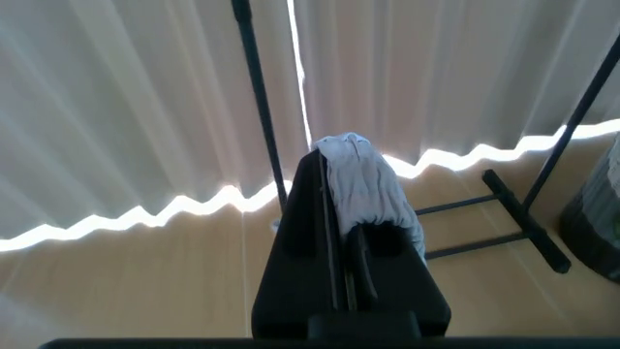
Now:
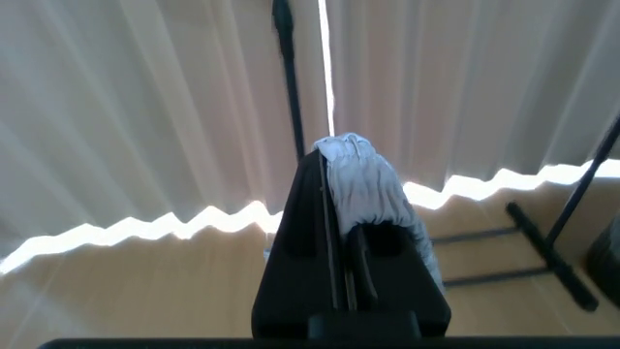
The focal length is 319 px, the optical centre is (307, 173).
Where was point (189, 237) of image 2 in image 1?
[160, 225]
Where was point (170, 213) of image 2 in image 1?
[138, 207]
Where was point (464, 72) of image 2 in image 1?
[439, 37]
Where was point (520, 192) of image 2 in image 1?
[498, 162]
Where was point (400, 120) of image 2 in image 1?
[375, 91]
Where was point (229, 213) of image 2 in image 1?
[201, 202]
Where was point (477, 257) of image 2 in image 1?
[455, 227]
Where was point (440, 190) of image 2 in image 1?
[415, 163]
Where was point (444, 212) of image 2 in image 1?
[421, 182]
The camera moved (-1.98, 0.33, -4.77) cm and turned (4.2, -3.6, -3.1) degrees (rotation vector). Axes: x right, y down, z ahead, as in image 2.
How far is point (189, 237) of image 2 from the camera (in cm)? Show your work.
In image 1: (160, 225)
Lens distortion: small
With the camera's turn undone = (160, 225) rotated by (-4.2, 3.6, 3.1) degrees = (179, 240)
Disparity in x = 179 - 189 = -10 px
Pixels from centre = 179 - 307 = -128 px
Depth = (focal length * move right - pixels from centre * move ahead) / disparity = (319 * (-1.98) - (-128) * (-4.77)) / (-10) = (-631.62 - 610.56) / (-10) = -1242.18 / (-10) = 124.2 cm
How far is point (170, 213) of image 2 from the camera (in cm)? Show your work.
In image 1: (138, 207)
Lens distortion: small
With the camera's turn undone = (138, 207) rotated by (-4.2, 3.6, 3.1) degrees = (159, 221)
Disparity in x = 159 - 170 = -11 px
Pixels from centre = 159 - 307 = -148 px
Depth = (focal length * move right - pixels from centre * move ahead) / disparity = (319 * (-1.98) - (-148) * (-4.77)) / (-11) = (-631.62 - 705.96) / (-11) = -1337.58 / (-11) = 121.6 cm
